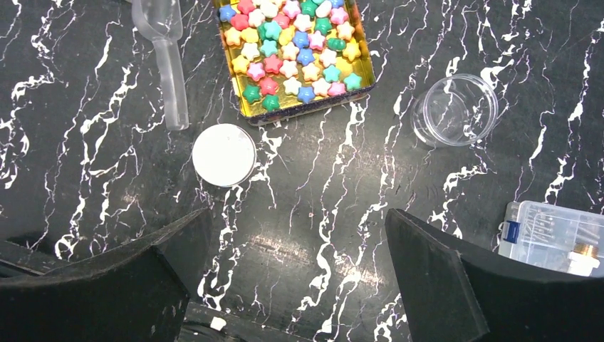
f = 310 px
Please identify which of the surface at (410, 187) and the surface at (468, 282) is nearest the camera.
The surface at (468, 282)
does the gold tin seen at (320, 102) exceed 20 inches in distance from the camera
No
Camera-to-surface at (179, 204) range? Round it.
17 inches
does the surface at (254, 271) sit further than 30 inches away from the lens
No
